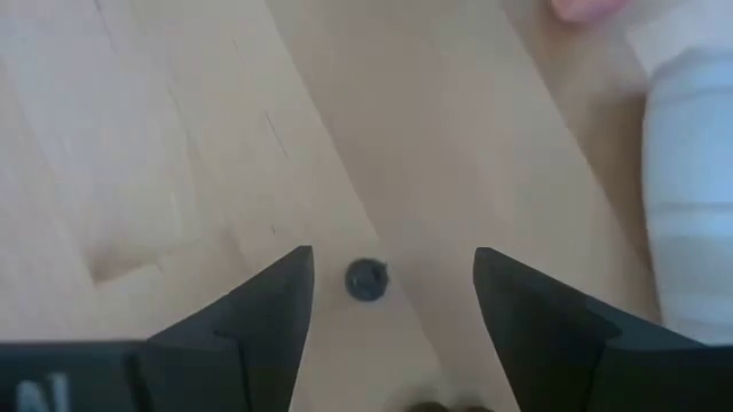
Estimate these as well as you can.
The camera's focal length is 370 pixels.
Question: Forward distance along the approach axis, fingertips to the tiny dark berry?
Answer: 24 mm in the pointing direction.

Question: Looking at the image, is the tiny dark berry situated on the gripper's left or right?
Answer: For the tiny dark berry, it's left.

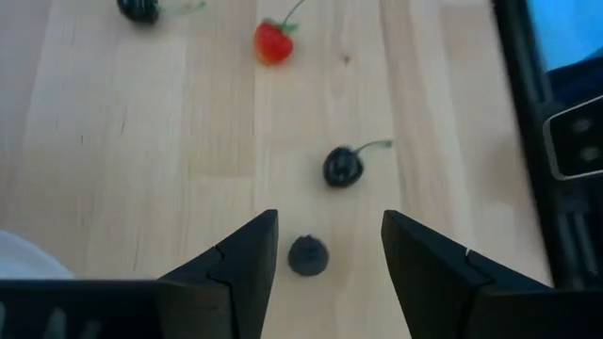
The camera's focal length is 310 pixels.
Question: Forward distance along the approach axis, fingertips to the dark blackberry?
Answer: 49 mm in the pointing direction.

Question: Looking at the image, is the dark cherry situated on the gripper's left or right?
Answer: For the dark cherry, it's right.

